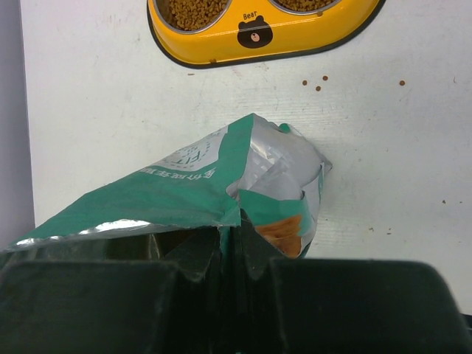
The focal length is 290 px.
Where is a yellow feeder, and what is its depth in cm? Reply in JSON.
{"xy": [254, 29], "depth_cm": 40.6}
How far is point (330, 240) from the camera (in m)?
0.440
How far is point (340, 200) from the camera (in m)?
0.430
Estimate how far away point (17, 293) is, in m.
0.031
